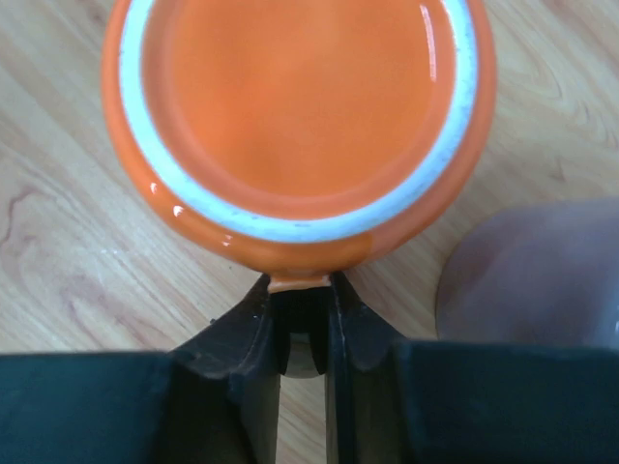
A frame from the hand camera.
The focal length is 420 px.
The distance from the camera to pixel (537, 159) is 0.172 meters.
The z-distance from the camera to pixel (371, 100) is 0.091 meters.
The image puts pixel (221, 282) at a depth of 0.164 meters.
